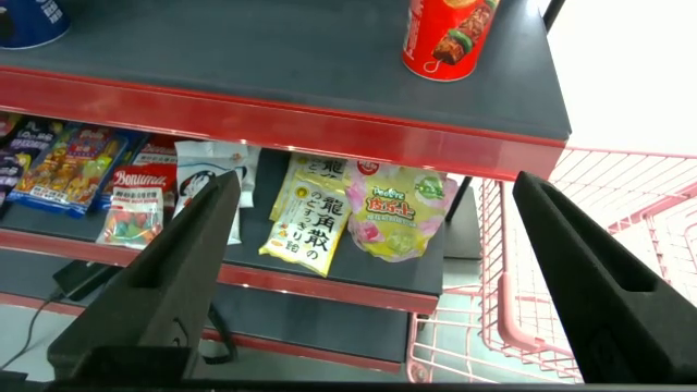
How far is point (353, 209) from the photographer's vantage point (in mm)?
596

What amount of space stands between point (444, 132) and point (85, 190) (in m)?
0.705

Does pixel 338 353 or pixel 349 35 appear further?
pixel 338 353

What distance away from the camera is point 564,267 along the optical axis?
0.094 meters

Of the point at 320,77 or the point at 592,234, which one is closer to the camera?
the point at 592,234

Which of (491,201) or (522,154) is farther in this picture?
(491,201)

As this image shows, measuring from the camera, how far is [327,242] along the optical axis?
2.129 feet

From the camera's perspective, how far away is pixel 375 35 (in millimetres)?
339

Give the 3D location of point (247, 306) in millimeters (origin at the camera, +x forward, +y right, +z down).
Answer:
(1002, -273, 311)

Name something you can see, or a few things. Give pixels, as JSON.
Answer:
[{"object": "red wire cart", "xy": [527, 317]}]

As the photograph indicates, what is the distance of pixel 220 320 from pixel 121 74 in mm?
833

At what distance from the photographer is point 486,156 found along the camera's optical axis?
0.953 feet

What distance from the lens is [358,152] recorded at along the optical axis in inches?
11.79

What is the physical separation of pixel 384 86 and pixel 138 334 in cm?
26.6

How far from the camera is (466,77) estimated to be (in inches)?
11.96

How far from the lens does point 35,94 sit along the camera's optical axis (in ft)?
1.010

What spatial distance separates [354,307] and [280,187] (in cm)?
46.2

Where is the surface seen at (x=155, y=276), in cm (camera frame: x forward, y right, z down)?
(8.1, -4.3, 1.8)
